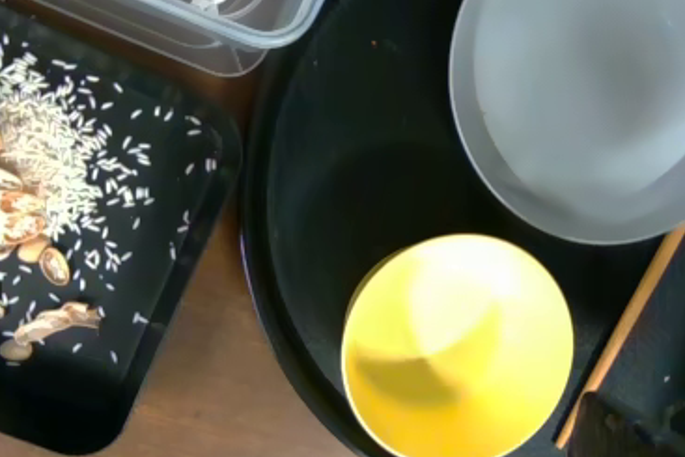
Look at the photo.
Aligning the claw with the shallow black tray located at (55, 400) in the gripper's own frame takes 123 millimetres to the left and 160 millimetres down.
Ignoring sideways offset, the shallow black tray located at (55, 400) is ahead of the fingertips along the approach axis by 176 millimetres.
